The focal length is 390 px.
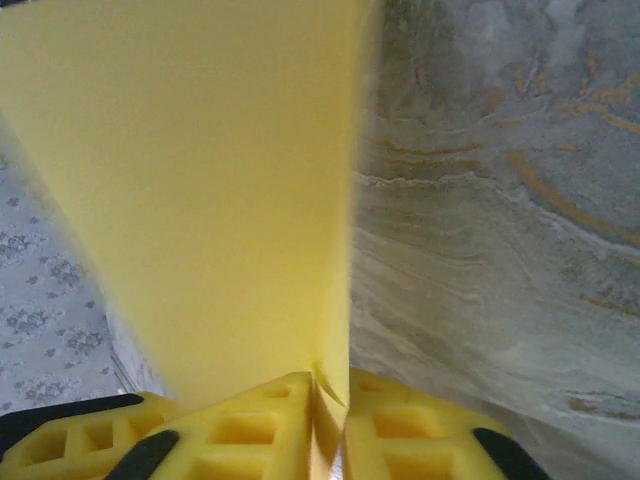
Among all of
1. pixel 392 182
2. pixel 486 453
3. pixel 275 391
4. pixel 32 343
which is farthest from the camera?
pixel 32 343

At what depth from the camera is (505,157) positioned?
0.077 m

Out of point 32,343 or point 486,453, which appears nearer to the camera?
point 486,453

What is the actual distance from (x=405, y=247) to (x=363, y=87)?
0.043 metres

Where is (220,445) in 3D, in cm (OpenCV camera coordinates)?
(-1.6, 3.2, 6.0)

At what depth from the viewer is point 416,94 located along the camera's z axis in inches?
3.52

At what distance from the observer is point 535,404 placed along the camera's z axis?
0.082m

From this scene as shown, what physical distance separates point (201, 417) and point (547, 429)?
70 millimetres

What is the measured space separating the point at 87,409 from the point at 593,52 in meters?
0.152

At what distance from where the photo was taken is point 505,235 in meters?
0.080

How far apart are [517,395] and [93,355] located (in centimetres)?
68.5

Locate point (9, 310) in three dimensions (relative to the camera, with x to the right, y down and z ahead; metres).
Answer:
(-0.439, 0.099, 0.544)

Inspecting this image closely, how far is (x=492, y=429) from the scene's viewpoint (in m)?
0.063

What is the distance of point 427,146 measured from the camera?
90mm

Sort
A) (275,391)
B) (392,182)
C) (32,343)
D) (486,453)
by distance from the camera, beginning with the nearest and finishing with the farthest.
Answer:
(486,453) < (275,391) < (392,182) < (32,343)

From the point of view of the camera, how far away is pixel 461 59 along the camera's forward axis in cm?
8.0

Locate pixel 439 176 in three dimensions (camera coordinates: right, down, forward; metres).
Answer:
(0.027, -0.015, 0.089)

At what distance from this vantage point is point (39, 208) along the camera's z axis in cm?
55.5

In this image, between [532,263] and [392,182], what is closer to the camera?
[532,263]

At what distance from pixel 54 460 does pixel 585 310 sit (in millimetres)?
131

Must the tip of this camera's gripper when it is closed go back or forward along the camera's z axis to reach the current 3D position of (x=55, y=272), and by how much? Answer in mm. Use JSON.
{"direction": "forward", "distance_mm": 480}

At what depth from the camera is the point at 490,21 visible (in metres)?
0.074

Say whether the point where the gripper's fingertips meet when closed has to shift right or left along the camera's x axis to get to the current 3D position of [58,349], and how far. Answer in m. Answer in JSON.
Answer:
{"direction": "left", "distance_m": 0.399}

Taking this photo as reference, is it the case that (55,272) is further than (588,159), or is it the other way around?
(55,272)

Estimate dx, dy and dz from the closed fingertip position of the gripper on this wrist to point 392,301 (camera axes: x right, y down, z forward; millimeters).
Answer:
(19, -18, 15)

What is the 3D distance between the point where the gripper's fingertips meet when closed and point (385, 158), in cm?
5.9

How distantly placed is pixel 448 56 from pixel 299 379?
2.97 inches
